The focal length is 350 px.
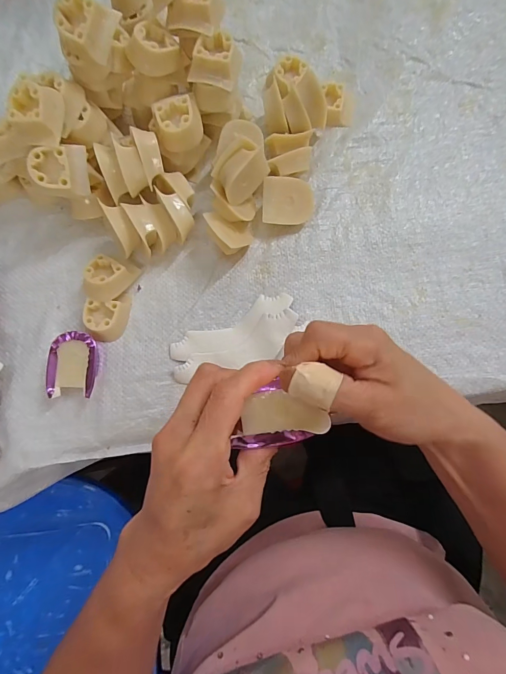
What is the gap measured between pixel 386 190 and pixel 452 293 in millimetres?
117

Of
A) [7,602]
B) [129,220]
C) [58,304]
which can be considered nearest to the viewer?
[129,220]

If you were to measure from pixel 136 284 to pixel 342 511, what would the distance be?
300mm

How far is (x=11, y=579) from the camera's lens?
522 millimetres

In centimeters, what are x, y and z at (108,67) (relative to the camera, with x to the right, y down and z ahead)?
(-11.9, -22.1, 29.1)

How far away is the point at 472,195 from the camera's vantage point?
338 millimetres

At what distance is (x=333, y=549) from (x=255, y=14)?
0.525m

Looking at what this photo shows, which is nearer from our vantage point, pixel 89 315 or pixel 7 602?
pixel 89 315

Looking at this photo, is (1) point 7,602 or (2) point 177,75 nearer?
(2) point 177,75

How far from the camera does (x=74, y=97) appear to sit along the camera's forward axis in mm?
284

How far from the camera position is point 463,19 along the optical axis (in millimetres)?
370

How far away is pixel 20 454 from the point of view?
0.298 m

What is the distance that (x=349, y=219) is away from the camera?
337 mm

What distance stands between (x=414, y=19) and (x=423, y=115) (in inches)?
4.19

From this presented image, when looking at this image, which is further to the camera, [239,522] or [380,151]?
[380,151]

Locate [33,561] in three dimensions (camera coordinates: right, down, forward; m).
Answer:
(-0.329, 0.336, 0.531)

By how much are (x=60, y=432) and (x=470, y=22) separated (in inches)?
22.53

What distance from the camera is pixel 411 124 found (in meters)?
0.349

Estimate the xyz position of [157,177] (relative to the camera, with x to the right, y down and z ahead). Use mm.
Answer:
(-80, -135, 298)

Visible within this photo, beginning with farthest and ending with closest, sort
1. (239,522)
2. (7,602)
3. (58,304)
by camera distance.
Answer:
(7,602) > (58,304) > (239,522)

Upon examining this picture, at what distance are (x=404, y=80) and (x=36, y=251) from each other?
0.397m

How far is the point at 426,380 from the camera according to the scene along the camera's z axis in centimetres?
19.8

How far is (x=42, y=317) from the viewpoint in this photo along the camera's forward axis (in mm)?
324
